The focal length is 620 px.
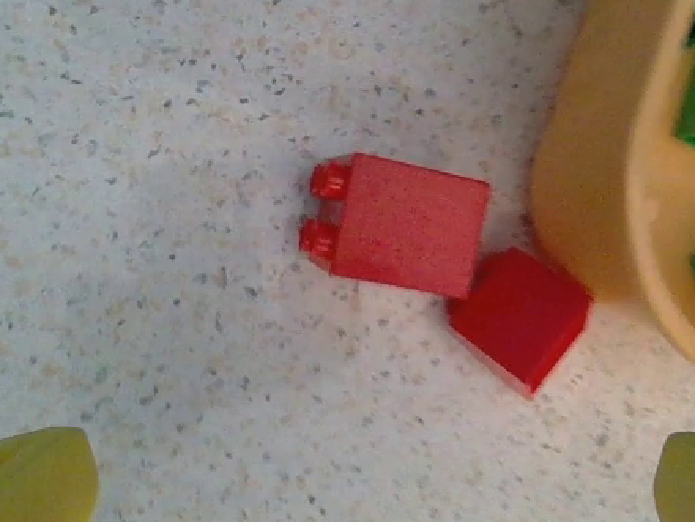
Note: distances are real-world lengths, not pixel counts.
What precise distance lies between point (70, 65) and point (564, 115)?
139 millimetres

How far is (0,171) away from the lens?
0.162 metres

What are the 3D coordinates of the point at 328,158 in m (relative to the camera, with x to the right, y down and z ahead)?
(-0.006, -0.030, 0.182)

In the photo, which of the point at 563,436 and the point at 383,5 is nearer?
the point at 383,5

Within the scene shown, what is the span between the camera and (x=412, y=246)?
15.8 centimetres

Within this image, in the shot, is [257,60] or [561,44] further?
[561,44]

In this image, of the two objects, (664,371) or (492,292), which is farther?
(664,371)

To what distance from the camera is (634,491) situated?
0.716 ft

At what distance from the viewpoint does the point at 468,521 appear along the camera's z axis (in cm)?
20.3

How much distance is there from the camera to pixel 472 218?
16.1cm

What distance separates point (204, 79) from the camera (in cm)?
17.1

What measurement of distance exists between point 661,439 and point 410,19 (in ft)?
0.560

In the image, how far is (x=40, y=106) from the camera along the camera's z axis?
16.2 cm

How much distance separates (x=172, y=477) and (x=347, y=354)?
6.1cm

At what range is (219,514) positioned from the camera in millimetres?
183

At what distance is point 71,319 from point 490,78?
0.470 feet

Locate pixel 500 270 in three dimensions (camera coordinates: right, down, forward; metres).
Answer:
(0.046, 0.003, 0.184)

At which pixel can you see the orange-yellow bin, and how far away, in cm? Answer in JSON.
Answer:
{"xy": [602, 177], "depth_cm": 14.8}
